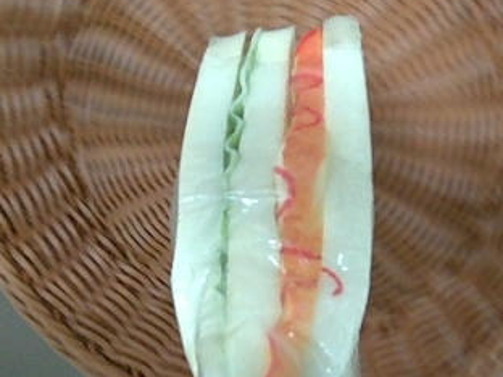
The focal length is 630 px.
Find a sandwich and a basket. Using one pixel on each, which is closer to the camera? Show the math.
Sandwich: pixel (276, 266), depth ≈ 14.0 cm
Basket: pixel (84, 121), depth ≈ 31.3 cm
Depths: 14.0 < 31.3
Answer: sandwich
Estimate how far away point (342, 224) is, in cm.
14.5
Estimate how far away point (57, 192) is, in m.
0.314
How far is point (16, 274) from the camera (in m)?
0.292
